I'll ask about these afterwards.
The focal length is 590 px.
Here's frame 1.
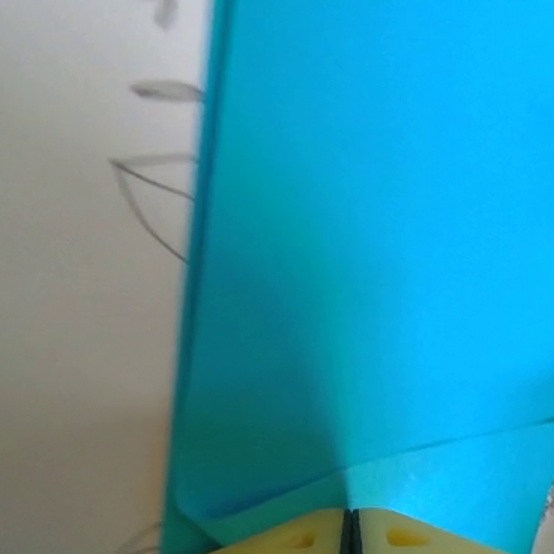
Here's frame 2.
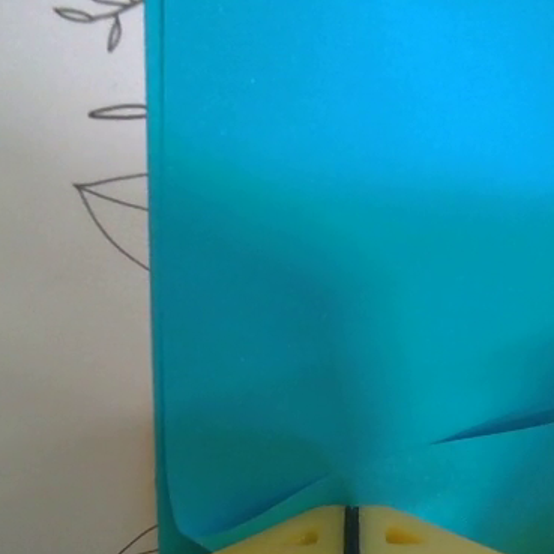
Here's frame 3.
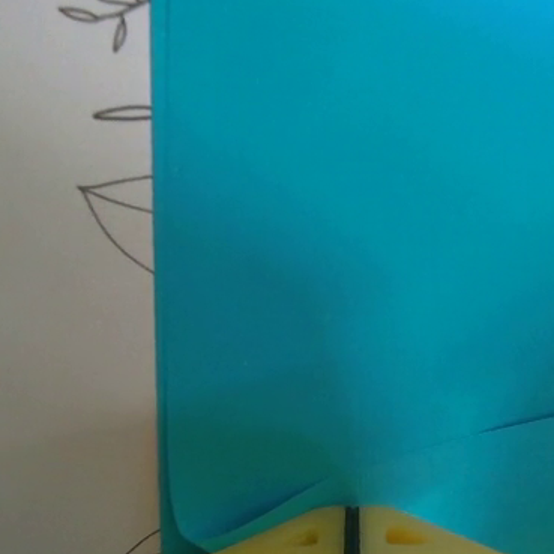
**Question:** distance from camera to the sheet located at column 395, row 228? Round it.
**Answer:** Looks like 9 centimeters.

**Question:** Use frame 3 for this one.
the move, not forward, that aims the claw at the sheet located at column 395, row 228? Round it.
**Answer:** Adjust 1 centimeter to the right and 5 centimeters up.

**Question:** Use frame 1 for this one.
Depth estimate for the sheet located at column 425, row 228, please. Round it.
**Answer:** I'd estimate 9 centimeters.

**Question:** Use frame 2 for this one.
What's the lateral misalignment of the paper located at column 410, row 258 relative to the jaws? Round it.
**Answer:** About 1 centimeter to the right, I think.

